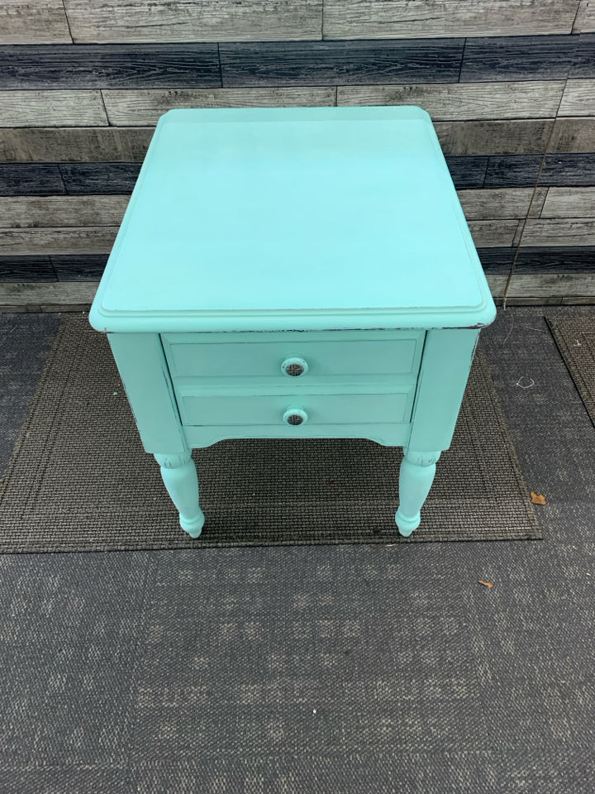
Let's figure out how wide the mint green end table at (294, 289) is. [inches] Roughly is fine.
22 inches
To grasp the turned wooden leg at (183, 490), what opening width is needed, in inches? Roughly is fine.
2 inches
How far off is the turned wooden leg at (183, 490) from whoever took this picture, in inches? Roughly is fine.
51 inches
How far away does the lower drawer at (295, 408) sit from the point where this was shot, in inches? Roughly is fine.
44 inches
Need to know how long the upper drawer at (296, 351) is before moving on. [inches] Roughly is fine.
14 inches
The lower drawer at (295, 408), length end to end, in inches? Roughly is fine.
13 inches
